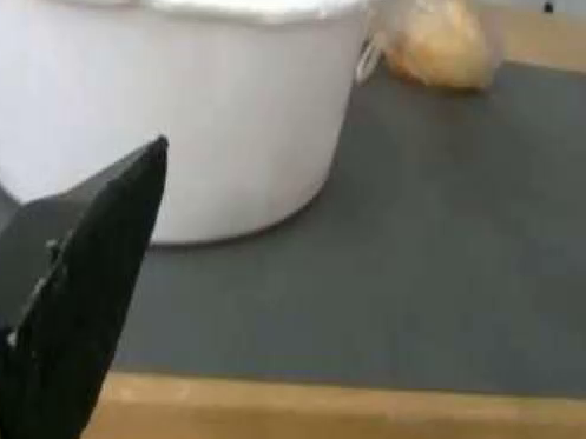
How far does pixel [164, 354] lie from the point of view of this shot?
230mm

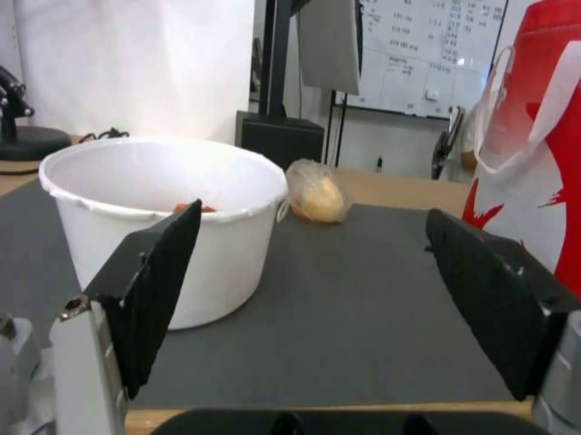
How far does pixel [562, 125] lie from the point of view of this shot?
349mm

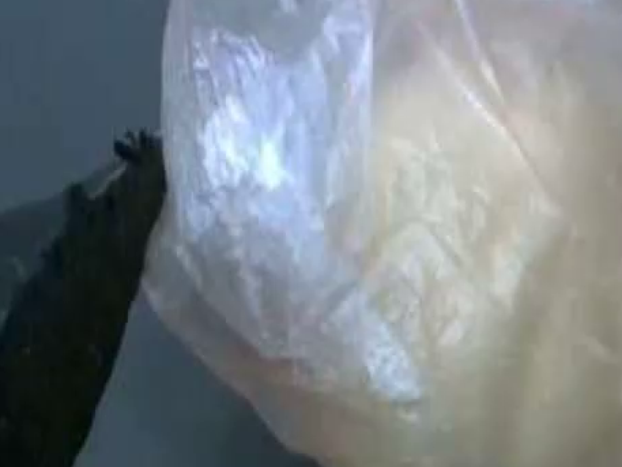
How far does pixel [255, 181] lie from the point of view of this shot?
100mm

